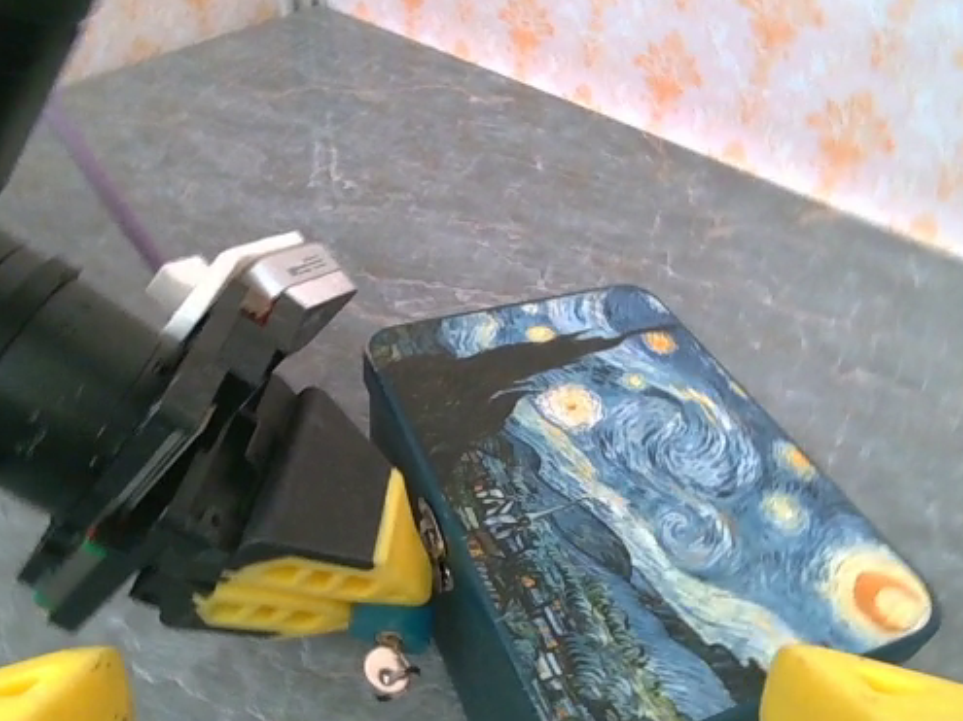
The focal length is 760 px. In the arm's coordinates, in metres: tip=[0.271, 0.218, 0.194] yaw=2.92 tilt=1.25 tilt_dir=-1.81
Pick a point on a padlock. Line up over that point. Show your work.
Padlock: at (399, 628)
Where the gripper would land: below the image
Gap right in the image ≈ -0.010 m
Gap up in the image ≈ 0.075 m
Image right, in the arm's axes = (cos(yaw), sin(yaw)) = (cos(2.92), sin(2.92)) = (-0.976, 0.220)
Image up, in the arm's axes = (-sin(yaw), cos(yaw)) = (-0.220, -0.976)
Move = gap right × image right + gap up × image up = -0.010 × (-0.976, 0.220) + 0.075 × (-0.220, -0.976) = (-0.007, -0.075) m
Goal = tip + move = (0.271, 0.218) + (-0.007, -0.075) = (0.264, 0.143) m
Length of the move = √((-0.007)² + (-0.075)²) = 0.075 m
Lined up before moving (within 0.02 m)? 0.075 ≥ 0.02, so no
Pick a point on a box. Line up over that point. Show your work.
Box: at (672, 502)
Where the gripper would land: below the image
Gap right in the image ≈ 0.077 m
Gap up in the image ≈ 0.109 m
Image right, in the arm's axes = (cos(yaw), sin(yaw)) = (cos(2.92), sin(2.92)) = (-0.976, 0.220)
Image up, in the arm's axes = (-sin(yaw), cos(yaw)) = (-0.220, -0.976)
Move = gap right × image right + gap up × image up = 0.077 × (-0.976, 0.220) + 0.109 × (-0.220, -0.976) = (-0.099, -0.089) m
Goal = tip + move = (0.271, 0.218) + (-0.099, -0.089) = (0.172, 0.129) m
Length of the move = √((-0.099)² + (-0.089)²) = 0.133 m
Lined up before moving (within 0.02 m)? 0.133 ≥ 0.02, so no
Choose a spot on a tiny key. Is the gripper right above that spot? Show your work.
Tiny key: at (384, 669)
Where the gripper would land: below the image
Gap right in the image ≈ -0.013 m
Gap up in the image ≈ 0.059 m
Image right, in the arm's axes = (cos(yaw), sin(yaw)) = (cos(2.92), sin(2.92)) = (-0.976, 0.220)
Image up, in the arm's axes = (-sin(yaw), cos(yaw)) = (-0.220, -0.976)
Move = gap right × image right + gap up × image up = -0.013 × (-0.976, 0.220) + 0.059 × (-0.220, -0.976) = (0.000, -0.060) m
Goal = tip + move = (0.271, 0.218) + (0.000, -0.060) = (0.271, 0.158) m
Length of the move = √(0.000² + (-0.060)²) = 0.060 m
Lined up (within 0.02 m)? 0.060 ≥ 0.02, so no
